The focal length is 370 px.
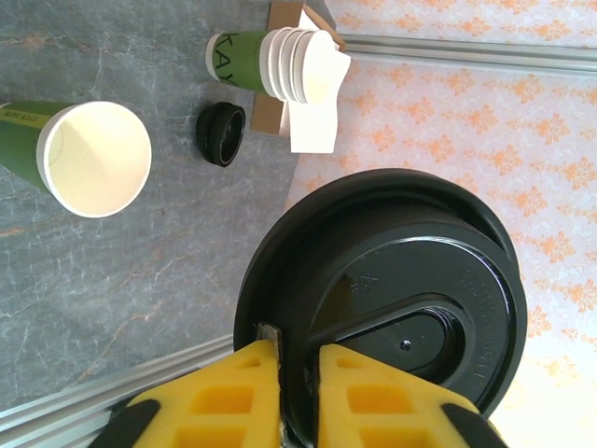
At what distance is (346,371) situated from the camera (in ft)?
0.24

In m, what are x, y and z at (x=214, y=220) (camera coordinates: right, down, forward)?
(-0.131, -0.007, 0.604)

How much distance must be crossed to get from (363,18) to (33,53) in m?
0.64

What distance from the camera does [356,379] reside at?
0.234 feet

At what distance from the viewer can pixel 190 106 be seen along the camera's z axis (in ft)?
1.61

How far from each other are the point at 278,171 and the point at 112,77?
406 mm

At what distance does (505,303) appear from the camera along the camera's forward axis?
98 mm

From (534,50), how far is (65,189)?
0.80 m

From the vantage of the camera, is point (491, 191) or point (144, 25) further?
point (491, 191)

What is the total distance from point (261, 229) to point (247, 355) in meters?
0.68

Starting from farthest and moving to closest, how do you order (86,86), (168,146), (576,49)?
1. (576,49)
2. (168,146)
3. (86,86)

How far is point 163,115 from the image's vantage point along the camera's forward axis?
0.45 m

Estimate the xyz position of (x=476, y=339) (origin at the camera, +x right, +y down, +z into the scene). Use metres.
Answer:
(0.050, 0.031, 0.100)

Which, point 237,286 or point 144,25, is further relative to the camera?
point 237,286

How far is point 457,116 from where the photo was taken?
0.76m

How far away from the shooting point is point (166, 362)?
59.2 cm

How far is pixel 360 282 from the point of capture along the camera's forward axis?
9.0 centimetres

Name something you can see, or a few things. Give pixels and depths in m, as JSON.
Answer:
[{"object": "cup", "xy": [89, 159], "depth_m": 0.327}]
